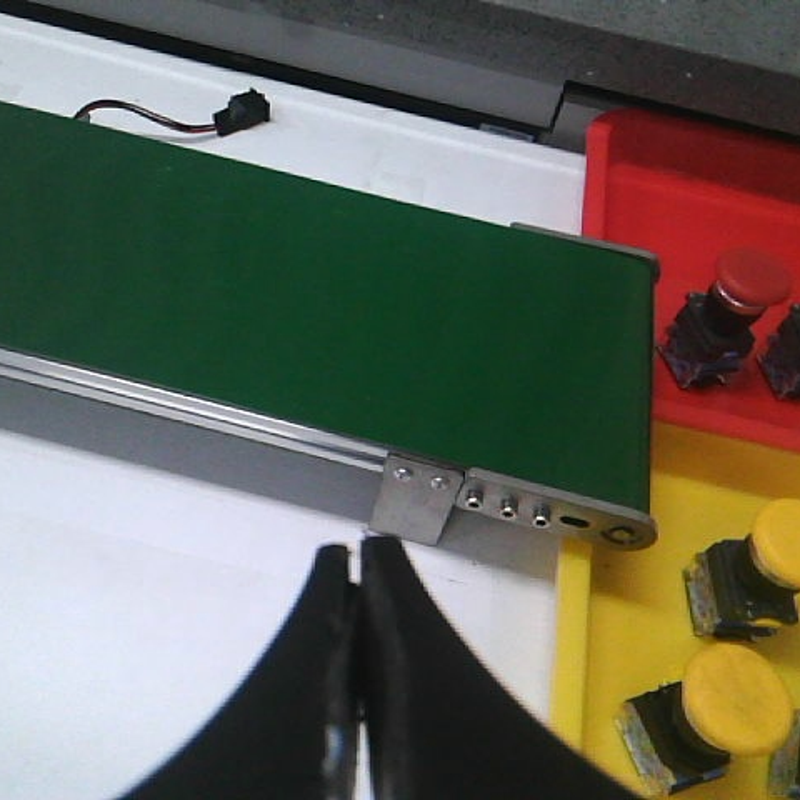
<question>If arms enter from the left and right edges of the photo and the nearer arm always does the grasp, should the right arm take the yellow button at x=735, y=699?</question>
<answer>yes</answer>
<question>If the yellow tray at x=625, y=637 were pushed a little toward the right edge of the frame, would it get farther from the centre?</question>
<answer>yes</answer>
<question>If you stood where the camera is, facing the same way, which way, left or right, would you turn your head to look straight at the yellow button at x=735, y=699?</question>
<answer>right</answer>
